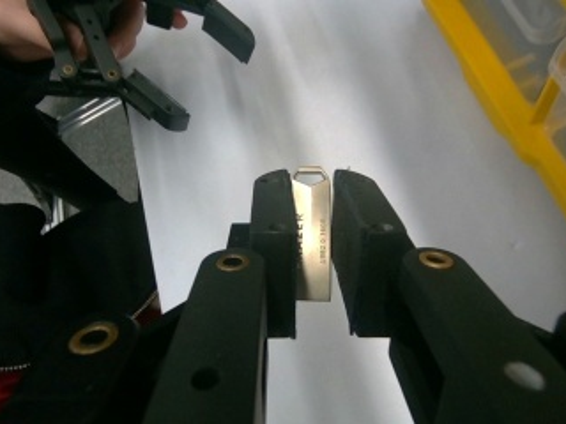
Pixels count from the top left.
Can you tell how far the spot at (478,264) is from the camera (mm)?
Looks like 229 mm.
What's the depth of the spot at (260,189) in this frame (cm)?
I'd estimate 9.9 cm.
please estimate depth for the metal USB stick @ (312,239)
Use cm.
9.7 cm or so.
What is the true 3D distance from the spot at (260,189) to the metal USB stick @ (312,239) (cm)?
Around 1.8 cm.
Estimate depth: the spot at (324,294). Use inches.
Looks like 3.8 in.
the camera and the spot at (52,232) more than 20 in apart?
no
